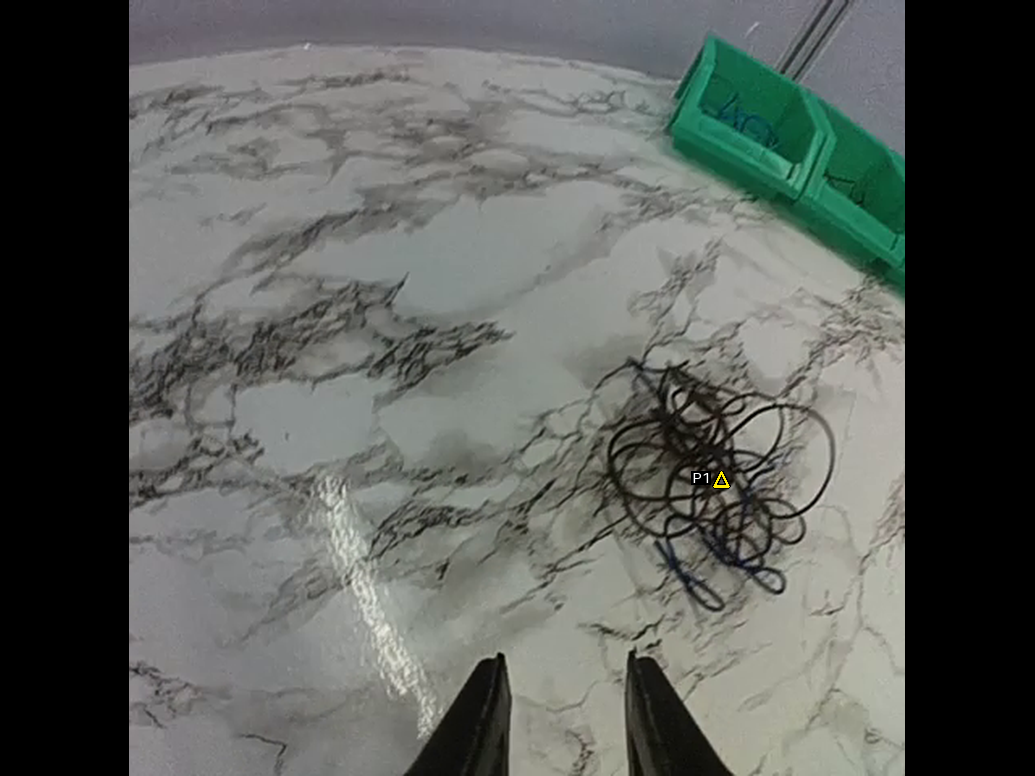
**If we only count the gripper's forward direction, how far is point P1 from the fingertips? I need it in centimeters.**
Point P1: 14.8 cm.

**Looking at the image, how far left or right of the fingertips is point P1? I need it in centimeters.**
Close to 7.3 cm right.

